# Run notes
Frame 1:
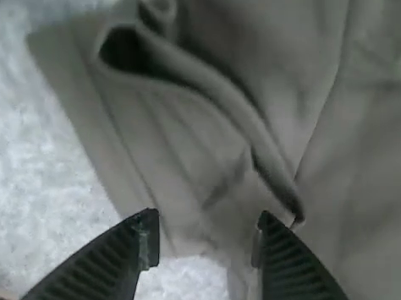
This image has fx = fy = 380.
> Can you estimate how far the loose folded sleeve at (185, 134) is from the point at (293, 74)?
Roughly 4.8 cm.
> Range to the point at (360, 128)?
Close to 15.3 cm.
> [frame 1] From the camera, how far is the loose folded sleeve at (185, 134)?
The depth is 15.7 cm.
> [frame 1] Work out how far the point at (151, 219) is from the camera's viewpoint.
Looks like 12.3 cm.
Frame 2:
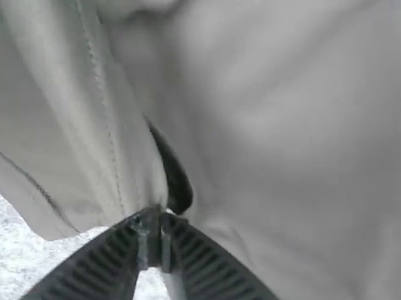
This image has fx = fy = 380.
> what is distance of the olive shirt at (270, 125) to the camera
17.6 cm, roughly.
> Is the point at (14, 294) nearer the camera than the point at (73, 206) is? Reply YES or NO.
NO
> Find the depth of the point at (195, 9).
About 15.5 cm.
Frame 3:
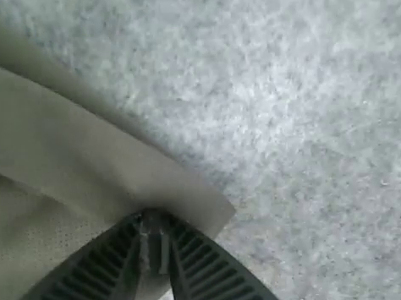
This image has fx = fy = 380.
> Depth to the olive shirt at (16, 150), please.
Close to 10.7 cm.
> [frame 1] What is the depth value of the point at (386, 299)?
Its depth is about 19.4 cm.
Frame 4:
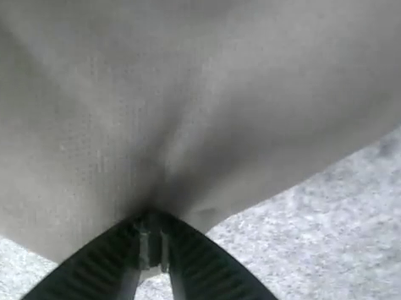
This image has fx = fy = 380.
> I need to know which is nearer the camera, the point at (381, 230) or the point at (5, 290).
The point at (381, 230), I think.
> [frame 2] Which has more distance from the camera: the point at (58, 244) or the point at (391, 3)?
I'd go with the point at (58, 244).
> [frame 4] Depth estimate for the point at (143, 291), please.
The point at (143, 291) sits about 18.7 cm away.
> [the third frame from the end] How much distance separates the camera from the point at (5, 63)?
The point at (5, 63) sits about 16.1 cm away.
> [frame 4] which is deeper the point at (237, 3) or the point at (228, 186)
The point at (228, 186), I'd say.
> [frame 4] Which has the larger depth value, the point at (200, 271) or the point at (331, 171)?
The point at (331, 171) sits farther back.
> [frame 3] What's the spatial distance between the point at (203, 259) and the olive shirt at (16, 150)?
That's roughly 6.1 cm.
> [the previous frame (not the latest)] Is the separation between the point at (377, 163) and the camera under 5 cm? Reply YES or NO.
NO
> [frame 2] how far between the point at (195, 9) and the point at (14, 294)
Just about 19.8 cm.
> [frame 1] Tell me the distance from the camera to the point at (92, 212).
I'd estimate 18.8 cm.
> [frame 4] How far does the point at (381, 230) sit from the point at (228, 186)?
~6.3 cm
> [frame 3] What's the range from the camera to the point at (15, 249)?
The camera is 11.5 cm from the point at (15, 249).
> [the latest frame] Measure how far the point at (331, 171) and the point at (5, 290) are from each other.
17.4 cm
